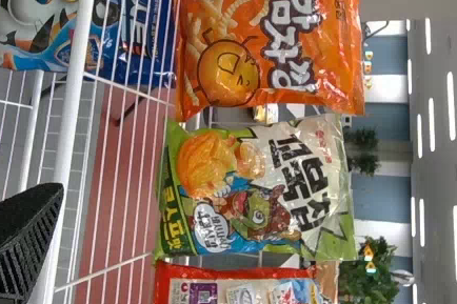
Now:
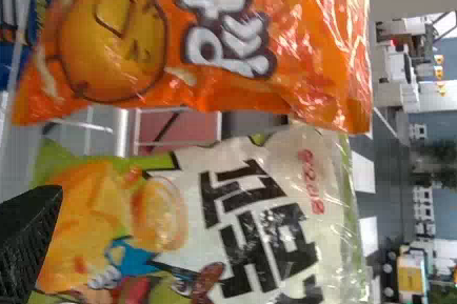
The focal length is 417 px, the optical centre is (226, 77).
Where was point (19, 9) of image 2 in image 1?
[143, 33]
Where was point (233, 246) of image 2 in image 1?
[288, 177]
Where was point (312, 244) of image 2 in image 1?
[326, 177]
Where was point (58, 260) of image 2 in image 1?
[198, 182]
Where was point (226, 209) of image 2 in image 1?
[284, 159]
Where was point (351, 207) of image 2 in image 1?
[343, 161]
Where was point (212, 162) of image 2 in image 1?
[273, 135]
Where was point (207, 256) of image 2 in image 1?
[276, 181]
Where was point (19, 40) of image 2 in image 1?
[143, 53]
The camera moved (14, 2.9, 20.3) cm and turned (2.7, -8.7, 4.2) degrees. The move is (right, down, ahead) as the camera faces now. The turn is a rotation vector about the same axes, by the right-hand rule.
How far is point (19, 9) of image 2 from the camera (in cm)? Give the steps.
In image 1: (143, 33)
Lens distortion: small
Corrected for the turn = (143, 33) rotated by (-2.7, 8.7, -4.2) degrees = (205, 57)
Parallax in x = 205 − 19 = 186 px
Pixels from centre = 205 − 226 = -21 px
Depth = (focal length × move right − pixels from centre × move ahead) ÷ parallax = (417 × 14 − (-21) × 20.3) ÷ 186 = (5838 − (-426.3)) ÷ 186 = 6264.3 ÷ 186 = 33.7 cm
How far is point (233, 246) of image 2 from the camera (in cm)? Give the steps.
In image 1: (288, 177)
Lens distortion: small
Corrected for the turn = (288, 177) rotated by (-2.7, 8.7, -4.2) degrees = (364, 195)
Parallax in x = 364 − 233 = 131 px
Pixels from centre = 364 − 226 = 138 px
Depth = (focal length × move right − pixels from centre × move ahead) ÷ parallax = (417 × 14 − 138 × 20.3) ÷ 131 = (5838 − 2801.4) ÷ 131 = 3036.6 ÷ 131 = 23.2 cm
